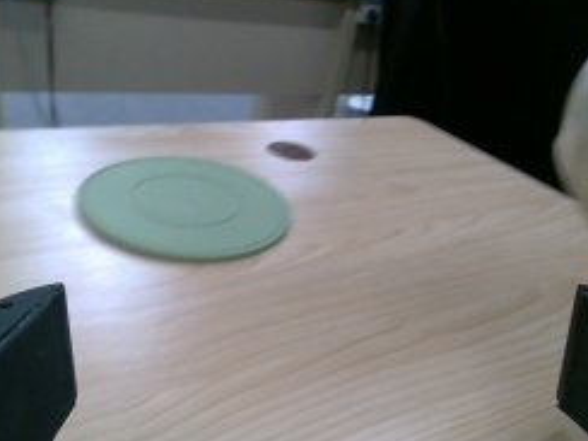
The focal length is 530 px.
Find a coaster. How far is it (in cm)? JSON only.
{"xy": [181, 208], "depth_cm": 38.6}
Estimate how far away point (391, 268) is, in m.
0.373
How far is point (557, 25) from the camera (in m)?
1.043
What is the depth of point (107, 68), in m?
1.488
